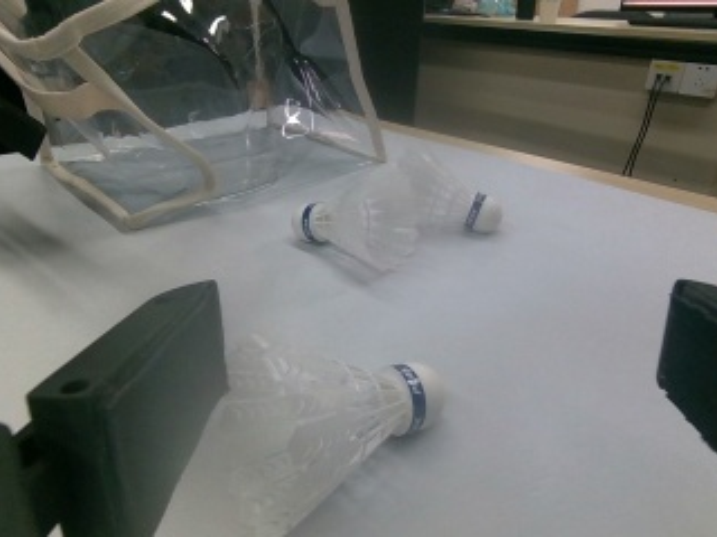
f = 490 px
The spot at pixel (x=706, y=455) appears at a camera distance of 16.9 cm.
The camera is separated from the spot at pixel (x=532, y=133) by 169.5 cm.
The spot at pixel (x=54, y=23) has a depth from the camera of 28.0 cm.
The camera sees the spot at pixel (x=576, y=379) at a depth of 20.8 cm.
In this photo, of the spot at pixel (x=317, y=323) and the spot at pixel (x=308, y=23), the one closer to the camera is the spot at pixel (x=317, y=323).
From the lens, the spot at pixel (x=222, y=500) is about 16.7 cm away.
